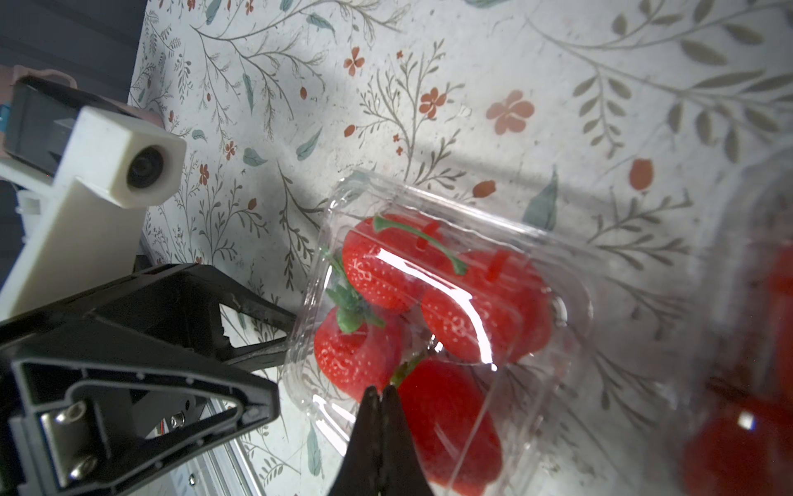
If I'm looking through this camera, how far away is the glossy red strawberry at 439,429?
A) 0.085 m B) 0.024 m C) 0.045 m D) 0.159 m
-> A) 0.085 m
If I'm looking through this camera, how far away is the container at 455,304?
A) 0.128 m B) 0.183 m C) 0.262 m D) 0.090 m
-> D) 0.090 m
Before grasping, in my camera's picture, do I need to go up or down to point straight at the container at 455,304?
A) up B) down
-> A) up
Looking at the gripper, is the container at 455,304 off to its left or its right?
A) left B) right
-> B) right
